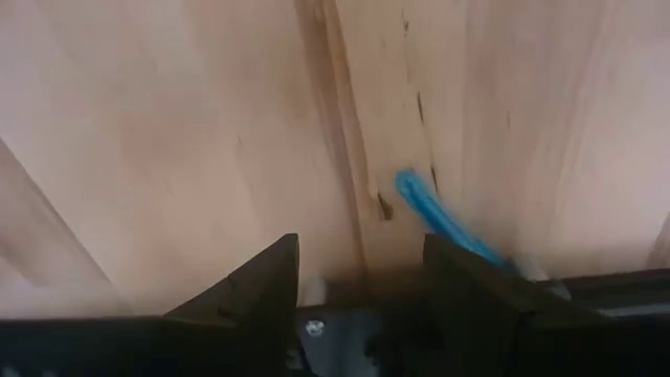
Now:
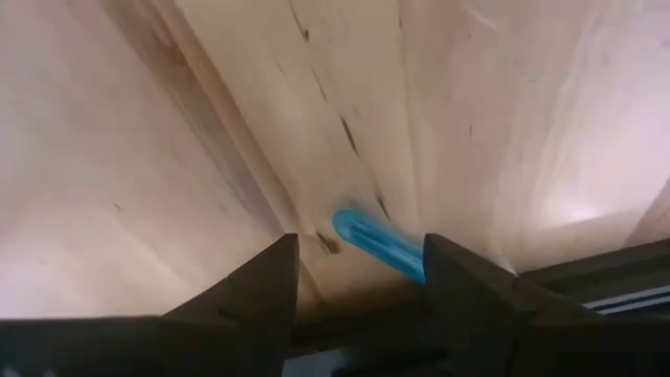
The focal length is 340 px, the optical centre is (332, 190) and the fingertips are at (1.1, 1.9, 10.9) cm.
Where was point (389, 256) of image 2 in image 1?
[435, 222]
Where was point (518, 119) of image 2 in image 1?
[546, 114]
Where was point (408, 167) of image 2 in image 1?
[459, 142]
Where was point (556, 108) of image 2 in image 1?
[575, 110]
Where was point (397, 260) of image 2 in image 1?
[443, 229]
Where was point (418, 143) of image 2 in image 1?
[468, 122]
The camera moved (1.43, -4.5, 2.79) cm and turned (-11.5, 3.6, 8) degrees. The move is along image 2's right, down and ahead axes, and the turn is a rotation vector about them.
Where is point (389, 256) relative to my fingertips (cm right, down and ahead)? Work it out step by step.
Same point in image 1: (435, 222)
Lens distortion: small
With the camera's turn undone = (435, 222) rotated by (11.5, -3.6, -8) degrees = (411, 141)
Shift in y = 141 - 256 = -115 px
Pixels from centre = 141 - 190 = -49 px
Depth = (focal length * move down - pixels from centre * move ahead) / shift = (340 * (-4.5) - (-49) * 2.79) / (-115) = (-1530 - (-136.71)) / (-115) = -1393.29 / (-115) = 12.1 cm
Right of the camera = (x - centre x) * depth / focal length = (389 - 332) * 12.1 / 340 = 2.0 cm
Down from the camera = (y - centre y) * depth / focal length = (256 - 190) * 12.1 / 340 = 2.3 cm
Offset = (right, down, depth) - fingertips = (2.0, 2.3, 12.1) - (1.1, 1.9, 10.9) = (0.9, 0.4, 1.2) cm
Between the fingers? maybe
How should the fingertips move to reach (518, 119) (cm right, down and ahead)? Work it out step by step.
Same point in image 1: (546, 114)
Lens distortion: small
With the camera's turn undone = (546, 114) rotated by (11.5, -3.6, -8) degrees = (514, 13)
Shift in y = 13 - 119 = -106 px
Pixels from centre = 13 - 190 = -177 px
Depth = (focal length * move down - pixels from centre * move ahead) / shift = (340 * (-4.5) - (-177) * 2.79) / (-106) = (-1530 - (-493.83)) / (-106) = -1036.17 / (-106) = 9.8 cm
Right of the camera = (x - centre x) * depth / focal length = (518 - 332) * 9.8 / 340 = 5.4 cm
Down from the camera = (y - centre y) * depth / focal length = (119 - 190) * 9.8 / 340 = -2.0 cm
Offset = (right, down, depth) - fingertips = (5.4, -2.0, 9.8) - (1.1, 1.9, 10.9) = (4.3, -3.9, -1.1) cm
Between the fingers? no
